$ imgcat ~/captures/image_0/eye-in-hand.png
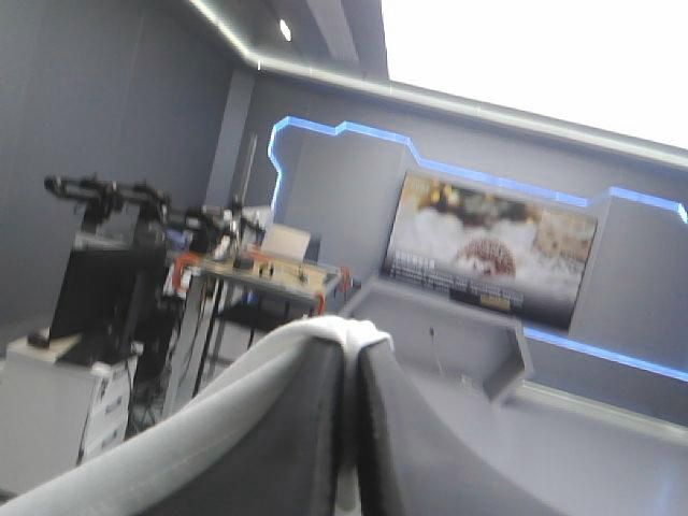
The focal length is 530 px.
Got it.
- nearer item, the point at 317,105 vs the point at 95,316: The point at 95,316
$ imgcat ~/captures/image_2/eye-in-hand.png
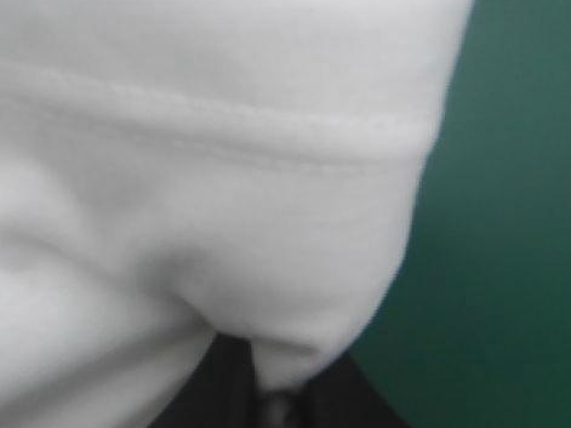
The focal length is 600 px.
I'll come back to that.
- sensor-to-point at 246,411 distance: 0.09 meters
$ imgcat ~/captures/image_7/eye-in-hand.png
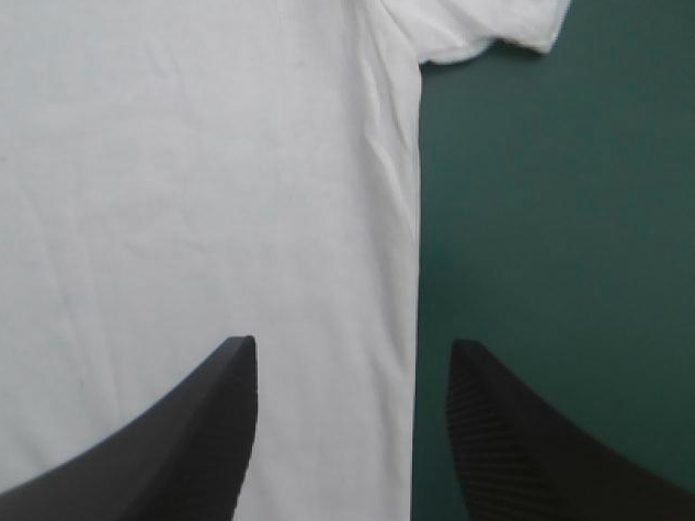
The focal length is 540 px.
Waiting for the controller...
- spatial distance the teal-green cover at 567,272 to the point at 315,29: 0.16 meters
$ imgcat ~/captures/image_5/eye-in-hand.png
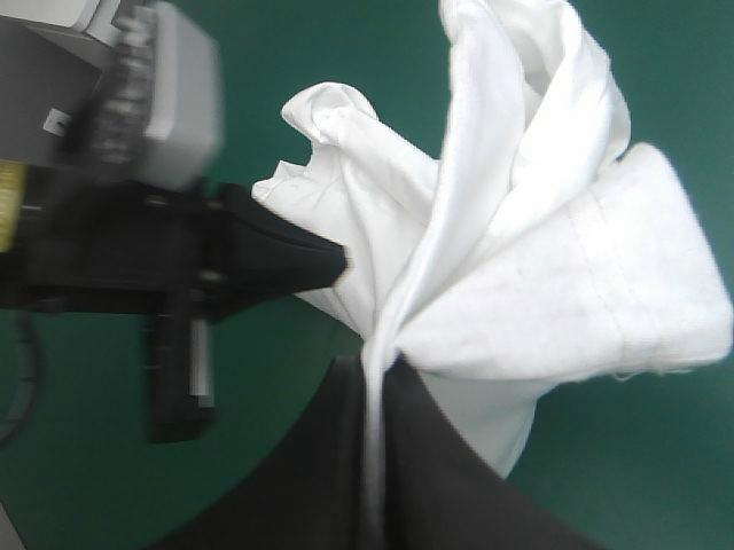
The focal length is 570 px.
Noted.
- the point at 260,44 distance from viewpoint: 0.57 meters
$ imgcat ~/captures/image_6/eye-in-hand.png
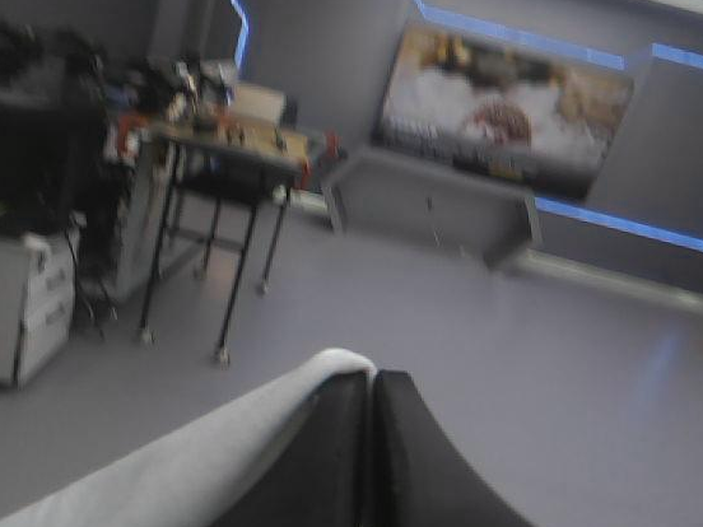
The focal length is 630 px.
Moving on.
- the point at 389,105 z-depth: 5.46 meters
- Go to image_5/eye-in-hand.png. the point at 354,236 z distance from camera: 0.40 meters
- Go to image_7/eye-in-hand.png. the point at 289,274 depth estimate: 0.25 meters
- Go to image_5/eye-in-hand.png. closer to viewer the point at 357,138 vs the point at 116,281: The point at 116,281
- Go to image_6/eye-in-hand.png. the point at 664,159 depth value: 5.37 meters
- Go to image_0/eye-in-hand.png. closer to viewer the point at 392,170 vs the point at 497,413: The point at 497,413
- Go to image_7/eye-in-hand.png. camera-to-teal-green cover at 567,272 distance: 0.24 meters
